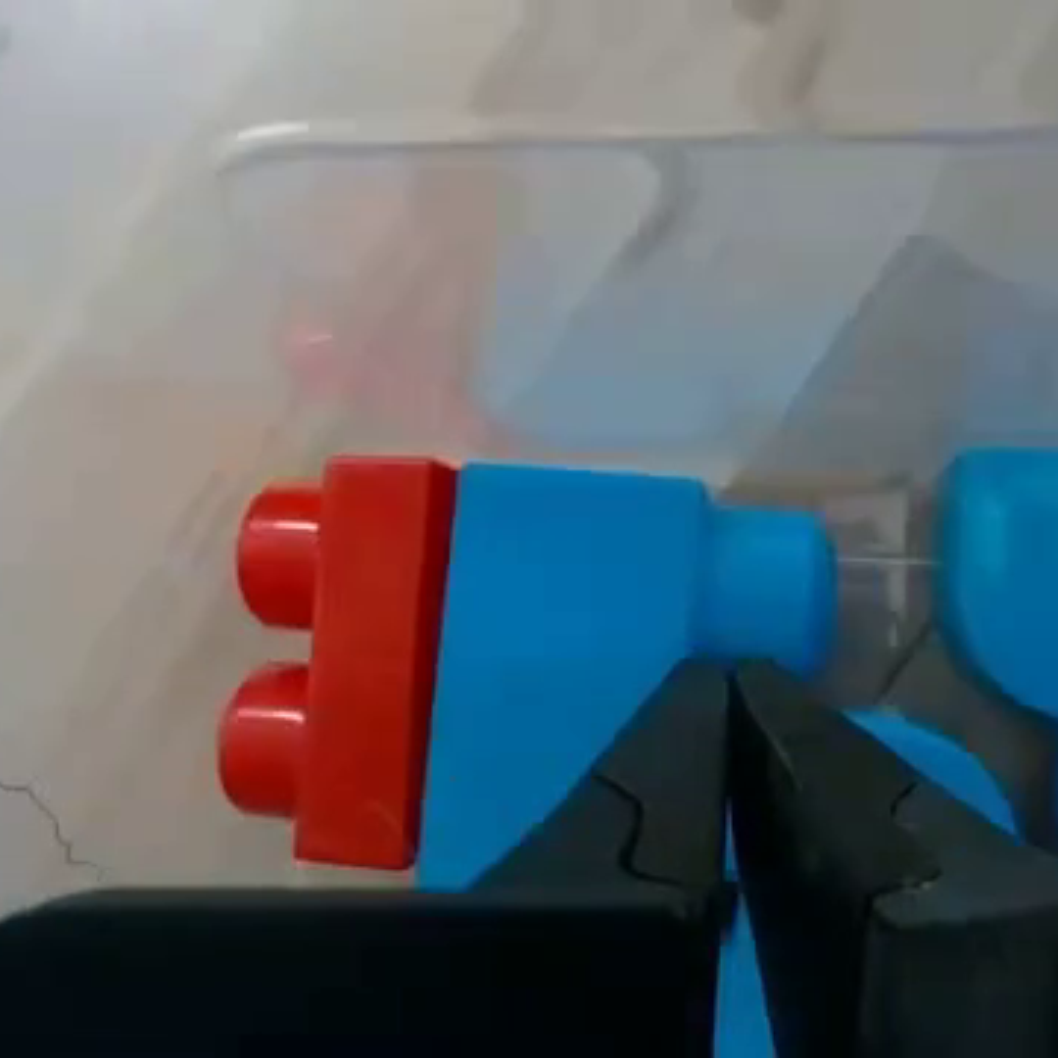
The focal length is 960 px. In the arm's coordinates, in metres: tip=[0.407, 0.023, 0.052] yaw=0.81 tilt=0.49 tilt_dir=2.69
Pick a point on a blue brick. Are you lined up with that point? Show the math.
Blue brick: pixel (568, 659)
Going straight down, the gripper lands at: (757, 684)
Offset right in the image ~ -0.023 m
Offset up in the image ~ 0.006 m
Image right, in the arm's axes = (cos(yaw), sin(yaw)) = (cos(0.81), sin(0.81)) = (0.689, 0.724)
Image up, in the arm's axes = (-sin(yaw), cos(yaw)) = (-0.724, 0.689)
Move = offset right * image right + offset up * image up = -0.023 * (0.689, 0.724) + 0.006 * (-0.724, 0.689) = (-0.020, -0.013) m
Target = tip + move = (0.407, 0.023) + (-0.020, -0.013) = (0.387, 0.010) m
Distance to move = sqrt((-0.020)**2 + (-0.013)**2) = 0.024 m
Lined up (within 0.02 m)? 0.024 >= 0.02, so no
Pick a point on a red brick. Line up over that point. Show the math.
Red brick: pixel (357, 692)
Going straight down, the gripper lands at: (757, 684)
Offset right in the image ~ -0.055 m
Offset up in the image ~ 0.000 m
Image right, in the arm's axes = (cos(yaw), sin(yaw)) = (cos(0.81), sin(0.81)) = (0.689, 0.724)
Image up, in the arm's axes = (-sin(yaw), cos(yaw)) = (-0.724, 0.689)
Move = offset right * image right + offset up * image up = -0.055 * (0.689, 0.724) + 0.000 * (-0.724, 0.689) = (-0.038, -0.040) m
Target = tip + move = (0.407, 0.023) + (-0.038, -0.040) = (0.369, -0.017) m
Distance to move = sqrt((-0.038)**2 + (-0.040)**2) = 0.055 m
Lined up to begin with (within 0.02 m)? 0.055 >= 0.02, so no
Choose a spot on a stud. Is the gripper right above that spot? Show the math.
Stud: pixel (771, 574)
Going straight down, the gripper lands at: (757, 684)
Offset right in the image ~ 0.005 m
Offset up in the image ~ 0.017 m
Image right, in the arm's axes = (cos(yaw), sin(yaw)) = (cos(0.81), sin(0.81)) = (0.689, 0.724)
Image up, in the arm's axes = (-sin(yaw), cos(yaw)) = (-0.724, 0.689)
Move = offset right * image right + offset up * image up = 0.005 * (0.689, 0.724) + 0.017 * (-0.724, 0.689) = (-0.009, 0.015) m
Target = tip + move = (0.407, 0.023) + (-0.009, 0.015) = (0.398, 0.038) m
Distance to move = sqrt((-0.009)**2 + 0.015**2) = 0.017 m
Lined up (within 0.02 m)? 0.017 < 0.02, so yes
